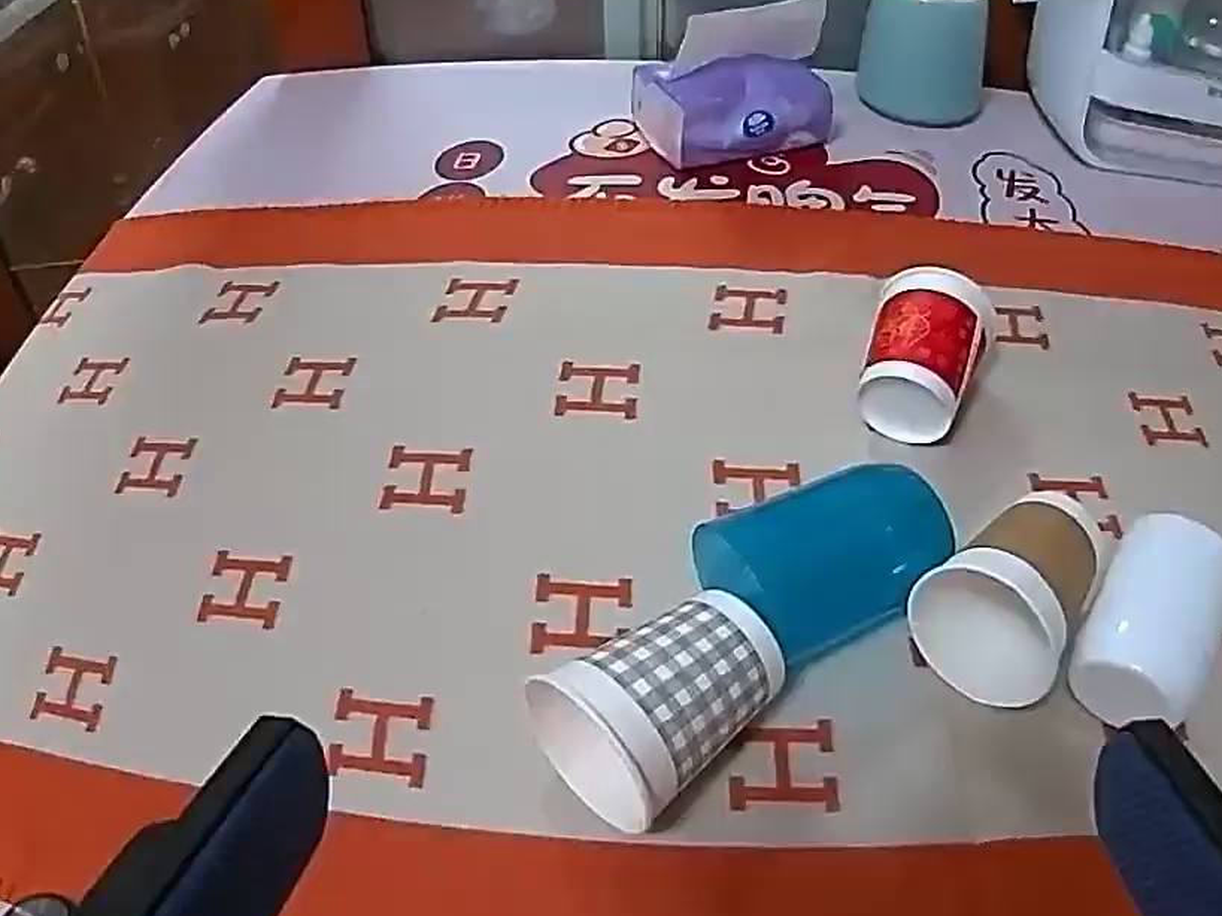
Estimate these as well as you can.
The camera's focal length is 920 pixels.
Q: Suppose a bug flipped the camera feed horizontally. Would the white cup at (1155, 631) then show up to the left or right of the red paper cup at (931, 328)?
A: Left
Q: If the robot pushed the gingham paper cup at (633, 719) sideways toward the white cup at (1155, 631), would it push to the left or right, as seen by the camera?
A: Right
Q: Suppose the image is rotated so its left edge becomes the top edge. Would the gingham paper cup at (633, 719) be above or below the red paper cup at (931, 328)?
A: Above
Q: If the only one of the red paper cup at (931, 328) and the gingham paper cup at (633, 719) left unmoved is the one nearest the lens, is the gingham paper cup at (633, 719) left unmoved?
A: Yes
